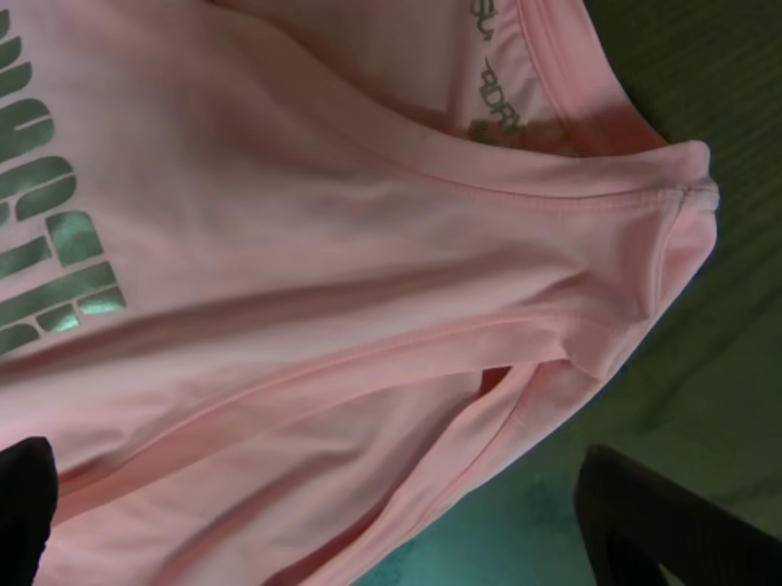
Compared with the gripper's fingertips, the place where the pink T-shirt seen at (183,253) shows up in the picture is higher.
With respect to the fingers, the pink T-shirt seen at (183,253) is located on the left.
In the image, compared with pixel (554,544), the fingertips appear higher.
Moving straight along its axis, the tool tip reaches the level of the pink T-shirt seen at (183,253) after 0.11m.
